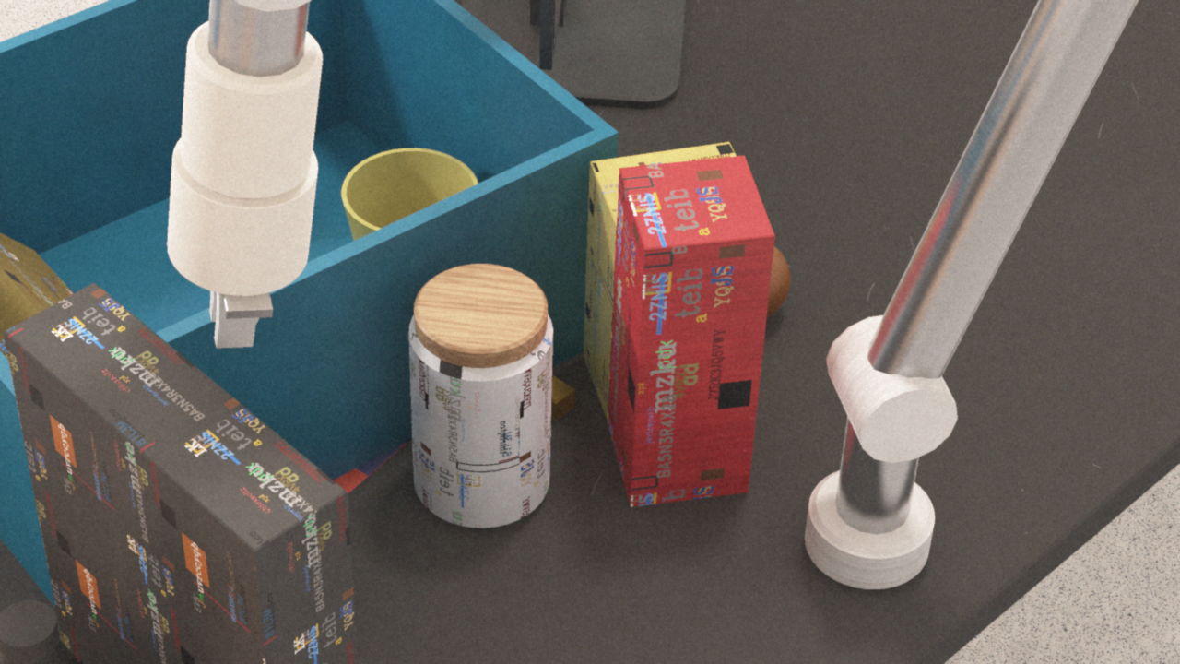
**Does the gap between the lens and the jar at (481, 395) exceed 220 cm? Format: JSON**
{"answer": false}

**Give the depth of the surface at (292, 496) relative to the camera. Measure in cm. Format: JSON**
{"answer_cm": 109}

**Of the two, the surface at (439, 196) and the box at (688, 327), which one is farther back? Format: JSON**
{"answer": "surface at (439, 196)"}

